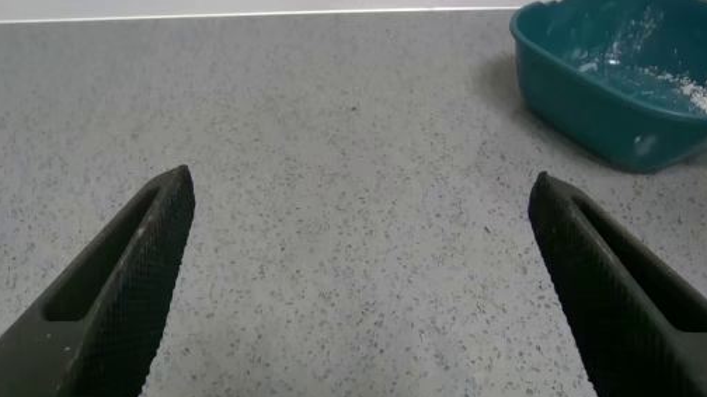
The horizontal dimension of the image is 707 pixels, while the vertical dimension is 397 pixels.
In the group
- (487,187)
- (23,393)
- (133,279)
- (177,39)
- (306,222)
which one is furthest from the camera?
(177,39)

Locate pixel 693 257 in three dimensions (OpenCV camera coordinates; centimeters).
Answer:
(24.0, 4.2, 33.6)

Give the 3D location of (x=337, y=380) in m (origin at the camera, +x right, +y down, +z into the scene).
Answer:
(-0.009, 0.105, 0.259)

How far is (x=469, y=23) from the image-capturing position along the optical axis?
0.588m

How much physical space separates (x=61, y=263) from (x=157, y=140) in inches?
5.61

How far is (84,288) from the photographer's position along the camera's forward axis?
7.9 cm

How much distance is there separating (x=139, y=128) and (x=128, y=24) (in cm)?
24.0

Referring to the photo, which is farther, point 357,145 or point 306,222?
point 357,145

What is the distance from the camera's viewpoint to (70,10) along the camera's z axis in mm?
558

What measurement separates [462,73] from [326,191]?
0.232 metres

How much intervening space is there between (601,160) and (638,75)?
0.143m

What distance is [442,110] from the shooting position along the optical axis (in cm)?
45.2

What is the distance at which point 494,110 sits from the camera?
1.491 feet

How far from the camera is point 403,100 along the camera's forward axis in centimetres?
46.2

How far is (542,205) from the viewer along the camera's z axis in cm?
11.8

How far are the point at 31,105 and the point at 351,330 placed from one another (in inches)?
15.87

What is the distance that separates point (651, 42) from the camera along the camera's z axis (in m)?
0.476

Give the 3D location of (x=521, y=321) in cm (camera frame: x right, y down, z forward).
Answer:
(10.5, 7.8, 29.2)

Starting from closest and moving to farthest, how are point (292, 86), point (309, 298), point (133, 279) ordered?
point (133, 279), point (309, 298), point (292, 86)

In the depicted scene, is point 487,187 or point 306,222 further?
point 487,187

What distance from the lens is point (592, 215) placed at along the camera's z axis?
104 millimetres

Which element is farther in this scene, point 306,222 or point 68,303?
point 306,222

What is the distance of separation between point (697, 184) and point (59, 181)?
53.1cm
